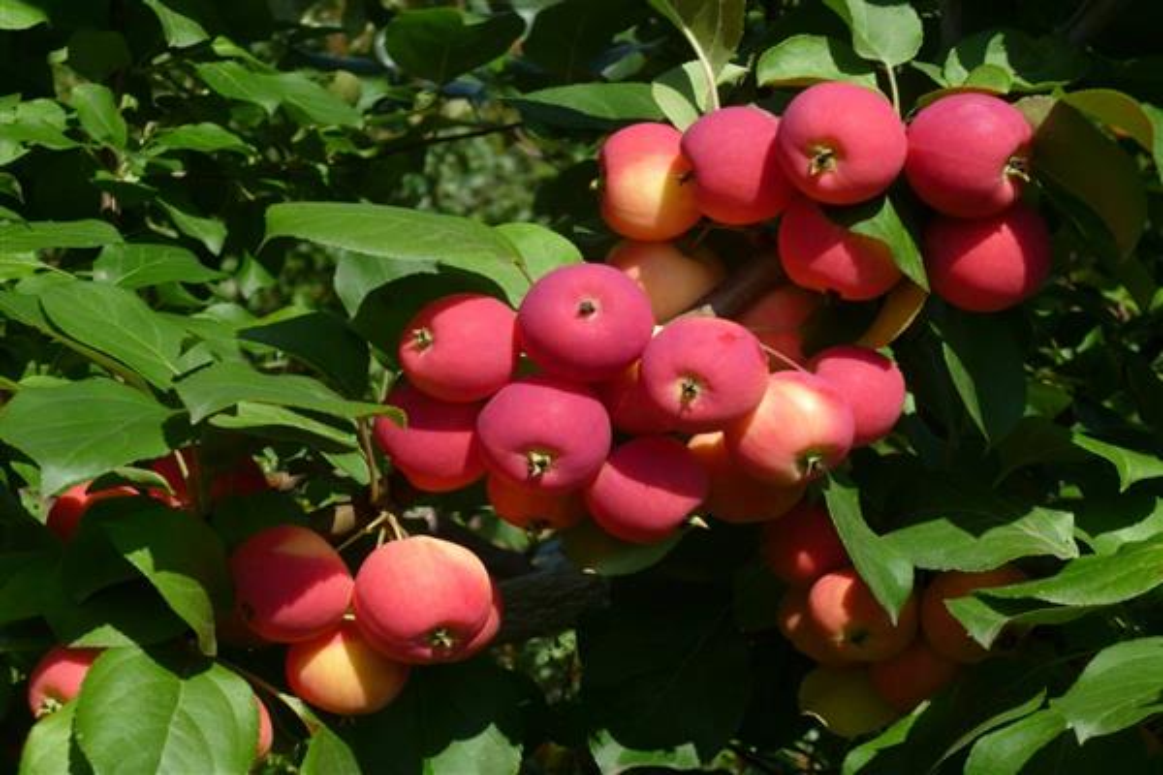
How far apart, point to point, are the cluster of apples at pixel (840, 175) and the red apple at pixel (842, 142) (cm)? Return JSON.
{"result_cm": 0.9}
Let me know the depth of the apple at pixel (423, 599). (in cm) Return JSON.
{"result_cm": 75.1}
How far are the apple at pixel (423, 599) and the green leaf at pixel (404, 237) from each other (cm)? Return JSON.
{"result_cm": 9.8}
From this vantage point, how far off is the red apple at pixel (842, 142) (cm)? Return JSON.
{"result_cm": 75.5}
